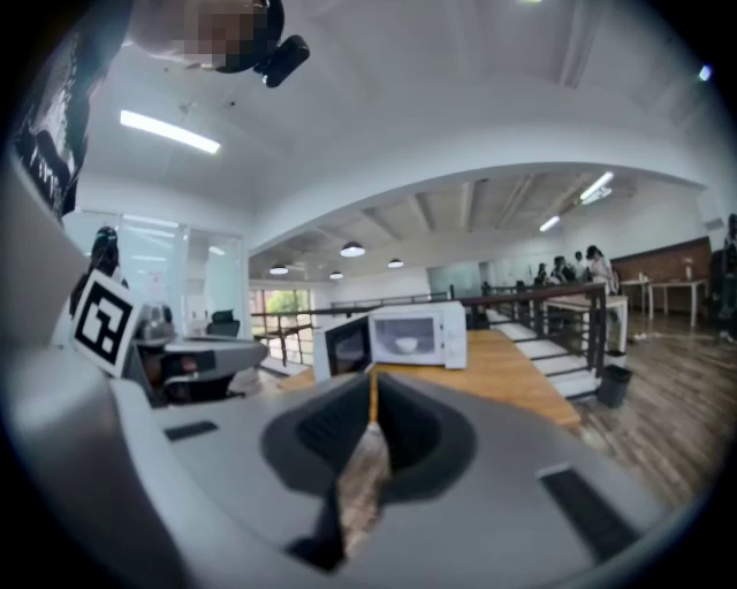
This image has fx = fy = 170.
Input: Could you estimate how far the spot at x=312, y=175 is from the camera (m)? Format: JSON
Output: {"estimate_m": 2.12}
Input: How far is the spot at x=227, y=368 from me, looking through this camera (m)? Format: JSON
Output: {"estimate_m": 0.11}
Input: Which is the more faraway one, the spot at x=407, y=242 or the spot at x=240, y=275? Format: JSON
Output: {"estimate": "spot at x=407, y=242"}
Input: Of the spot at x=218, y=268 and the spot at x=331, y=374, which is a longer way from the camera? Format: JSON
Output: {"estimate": "spot at x=218, y=268"}
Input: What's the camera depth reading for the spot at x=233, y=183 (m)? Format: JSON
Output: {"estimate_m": 2.32}
